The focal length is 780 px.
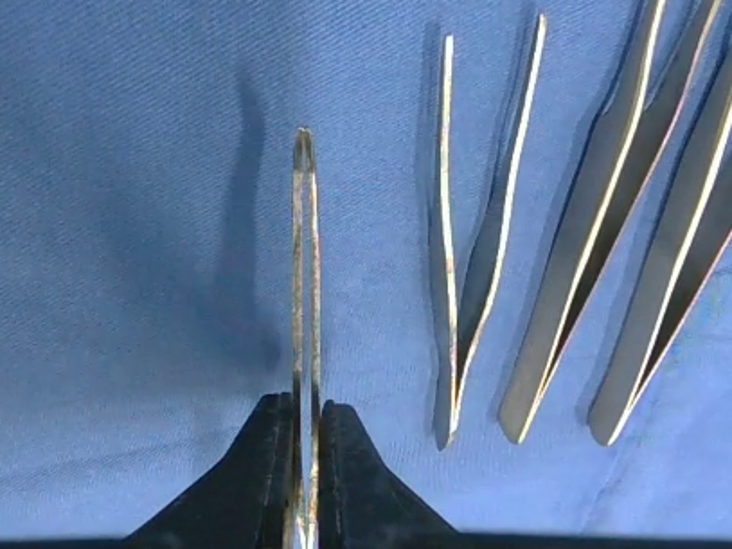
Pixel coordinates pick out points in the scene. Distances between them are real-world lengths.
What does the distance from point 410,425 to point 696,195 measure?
7.6cm

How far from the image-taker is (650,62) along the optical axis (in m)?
0.134

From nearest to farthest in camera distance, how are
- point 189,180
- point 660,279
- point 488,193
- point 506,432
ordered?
point 189,180
point 488,193
point 660,279
point 506,432

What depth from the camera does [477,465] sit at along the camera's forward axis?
19.7 cm

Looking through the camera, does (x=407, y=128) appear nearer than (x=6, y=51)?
No

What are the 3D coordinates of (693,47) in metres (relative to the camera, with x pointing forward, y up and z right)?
(0.133, 0.037, 0.053)

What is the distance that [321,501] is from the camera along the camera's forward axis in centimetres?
9.5

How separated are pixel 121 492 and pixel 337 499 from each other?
0.082 m

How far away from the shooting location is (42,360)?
12.8 cm

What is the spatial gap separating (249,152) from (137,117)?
1.8cm

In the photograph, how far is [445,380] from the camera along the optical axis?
0.545ft

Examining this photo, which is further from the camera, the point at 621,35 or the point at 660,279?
the point at 660,279

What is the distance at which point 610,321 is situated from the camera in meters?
0.177

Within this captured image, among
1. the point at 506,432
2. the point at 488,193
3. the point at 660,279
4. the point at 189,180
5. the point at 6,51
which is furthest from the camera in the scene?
the point at 506,432

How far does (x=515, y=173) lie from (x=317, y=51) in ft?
0.141

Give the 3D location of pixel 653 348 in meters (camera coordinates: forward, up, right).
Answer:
(0.177, -0.017, 0.064)

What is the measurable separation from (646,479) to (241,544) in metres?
0.187

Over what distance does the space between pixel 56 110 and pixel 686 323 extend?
14.7 centimetres

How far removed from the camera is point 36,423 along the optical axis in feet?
0.447

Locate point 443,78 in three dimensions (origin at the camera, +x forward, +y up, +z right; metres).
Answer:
(0.119, 0.029, 0.011)

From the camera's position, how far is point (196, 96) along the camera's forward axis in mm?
109

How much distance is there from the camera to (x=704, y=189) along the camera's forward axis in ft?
0.495

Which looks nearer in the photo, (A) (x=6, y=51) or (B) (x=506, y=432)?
(A) (x=6, y=51)
